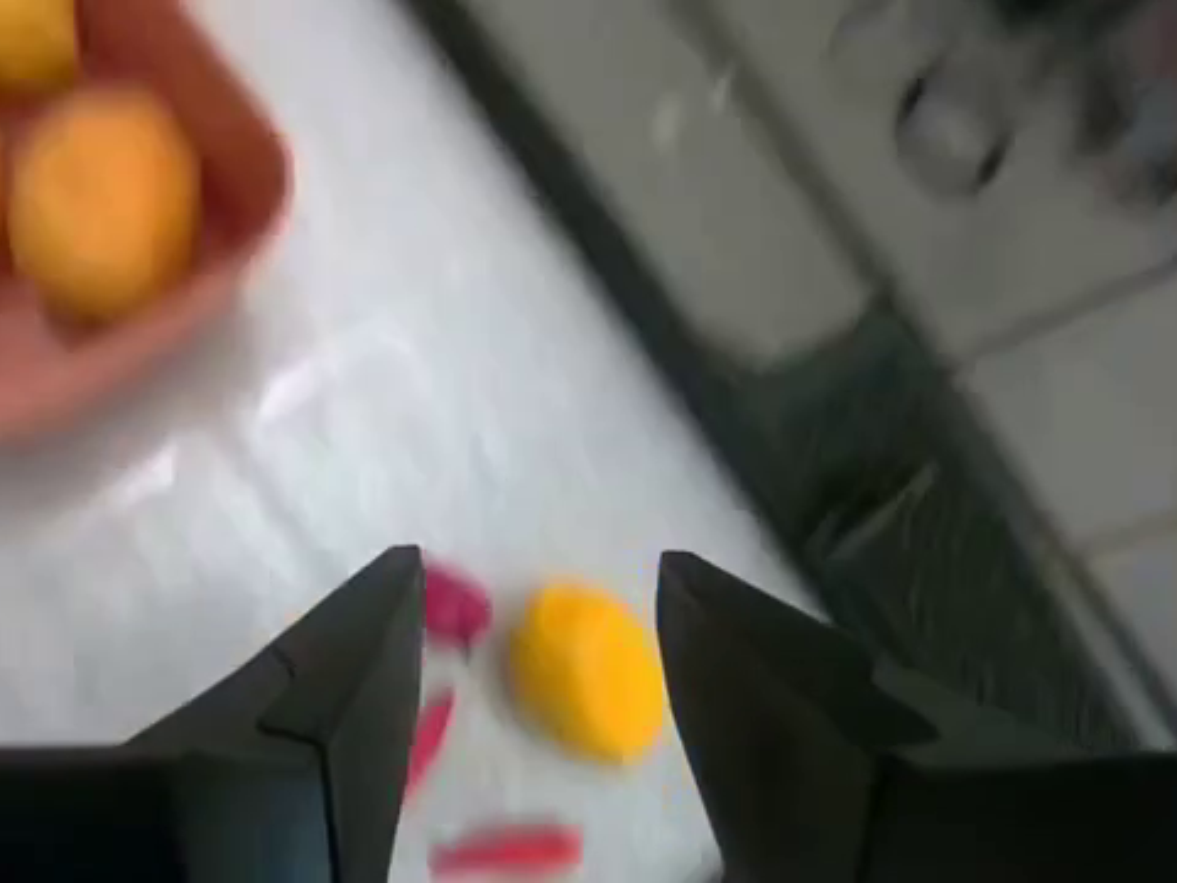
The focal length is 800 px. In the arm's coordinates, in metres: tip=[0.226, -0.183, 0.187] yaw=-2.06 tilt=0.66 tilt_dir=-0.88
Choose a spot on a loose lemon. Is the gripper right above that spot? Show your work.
Loose lemon: at (587, 668)
Going straight down, the gripper lands at: (351, 616)
Error right in the image: about 0.076 m
Error up in the image: about -0.019 m
Image right, in the arm's axes = (cos(yaw), sin(yaw)) = (cos(-2.06), sin(-2.06)) = (-0.470, -0.883)
Image up, in the arm's axes = (-sin(yaw), cos(yaw)) = (0.883, -0.470)
Move = error right * image right + error up * image up = 0.076 * (-0.470, -0.883) + (-0.019) * (0.883, -0.470) = (-0.052, -0.058) m
New position = tip + move = (0.226, -0.183) + (-0.052, -0.058) = (0.174, -0.241) m
Distance to move = sqrt((-0.052)^2 + (-0.058)^2) = 0.078 m
Lined up (within 0.02 m)? 0.078 >= 0.02, so no
